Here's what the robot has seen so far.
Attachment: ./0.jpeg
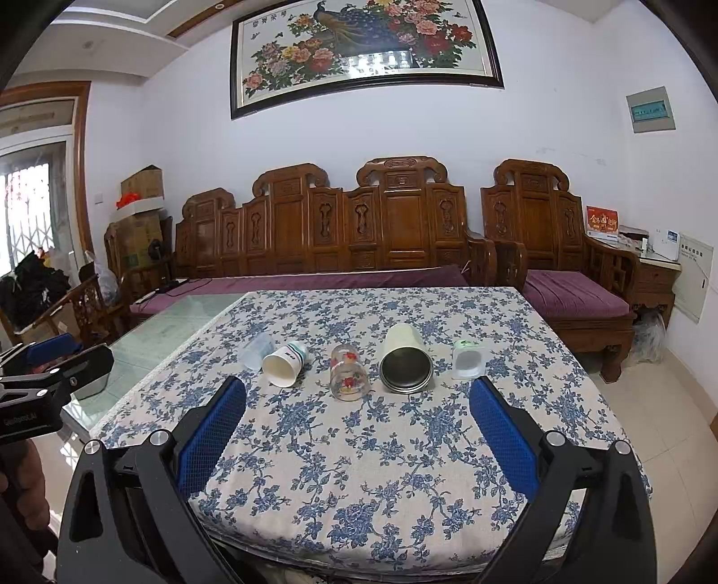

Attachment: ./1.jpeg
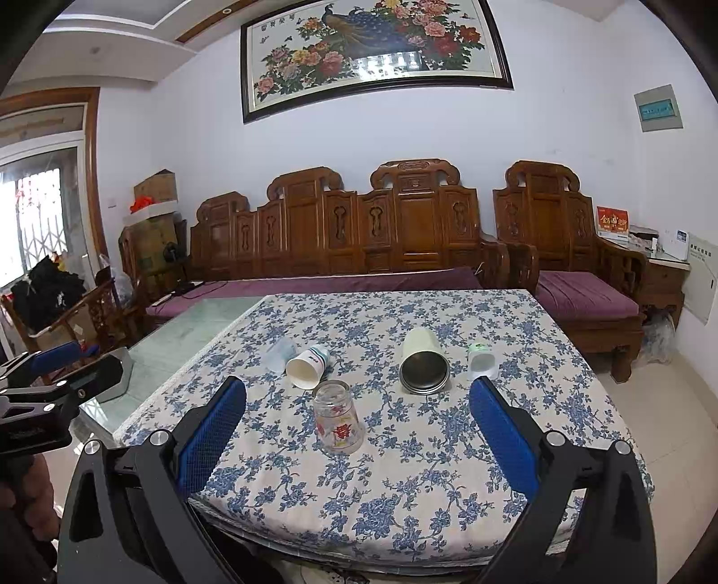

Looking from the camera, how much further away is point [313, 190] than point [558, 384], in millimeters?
1192 mm

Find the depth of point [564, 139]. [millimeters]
1112 mm

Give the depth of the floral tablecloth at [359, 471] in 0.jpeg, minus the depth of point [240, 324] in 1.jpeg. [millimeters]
-533 mm

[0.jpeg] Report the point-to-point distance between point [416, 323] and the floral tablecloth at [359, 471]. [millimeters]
434 mm

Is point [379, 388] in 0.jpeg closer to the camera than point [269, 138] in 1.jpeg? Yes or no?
Yes

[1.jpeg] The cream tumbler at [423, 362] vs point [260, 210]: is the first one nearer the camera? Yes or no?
Yes

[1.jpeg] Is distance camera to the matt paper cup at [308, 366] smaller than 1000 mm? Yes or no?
Yes

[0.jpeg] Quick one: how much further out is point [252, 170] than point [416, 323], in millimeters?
932 mm

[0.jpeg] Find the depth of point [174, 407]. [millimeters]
422 mm

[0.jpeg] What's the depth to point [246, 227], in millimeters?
1699 mm

